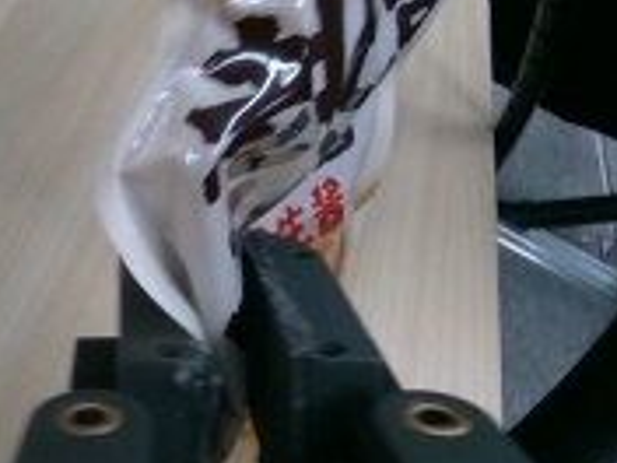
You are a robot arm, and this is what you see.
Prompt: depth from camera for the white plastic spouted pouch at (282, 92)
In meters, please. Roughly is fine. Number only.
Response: 0.09

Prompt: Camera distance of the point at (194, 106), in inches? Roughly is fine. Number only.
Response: 3

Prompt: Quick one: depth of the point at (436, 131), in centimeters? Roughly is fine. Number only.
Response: 32

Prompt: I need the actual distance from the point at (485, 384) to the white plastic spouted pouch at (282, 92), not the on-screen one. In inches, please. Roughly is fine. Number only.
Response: 7

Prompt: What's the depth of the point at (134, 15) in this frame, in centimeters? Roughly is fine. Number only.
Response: 27

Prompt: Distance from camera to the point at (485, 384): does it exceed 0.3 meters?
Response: Nope

